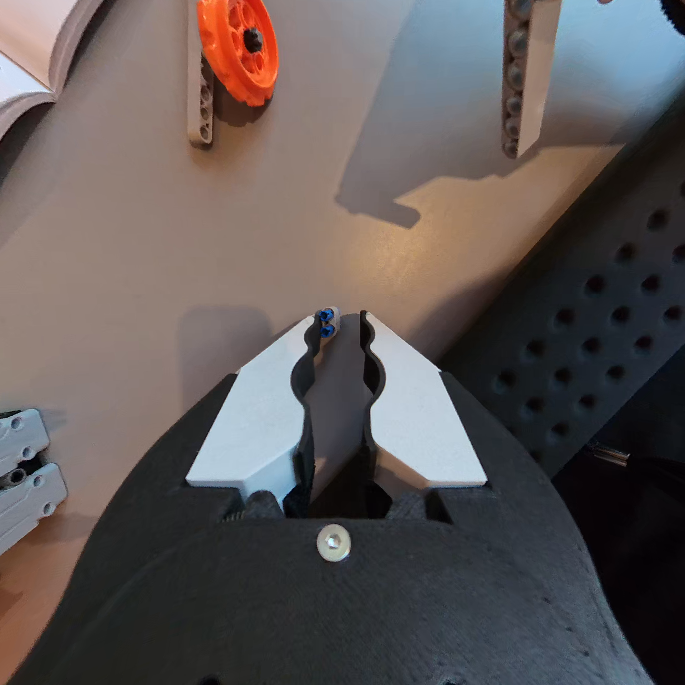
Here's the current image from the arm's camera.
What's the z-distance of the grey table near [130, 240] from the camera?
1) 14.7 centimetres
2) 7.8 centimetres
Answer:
1
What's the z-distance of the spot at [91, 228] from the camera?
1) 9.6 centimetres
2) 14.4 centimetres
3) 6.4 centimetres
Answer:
2
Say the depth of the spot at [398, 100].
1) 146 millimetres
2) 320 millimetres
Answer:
1
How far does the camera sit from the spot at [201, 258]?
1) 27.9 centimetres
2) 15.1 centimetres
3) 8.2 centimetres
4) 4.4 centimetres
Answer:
2
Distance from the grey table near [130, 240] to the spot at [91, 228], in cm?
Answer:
1.9 centimetres
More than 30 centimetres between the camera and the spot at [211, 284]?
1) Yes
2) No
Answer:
2
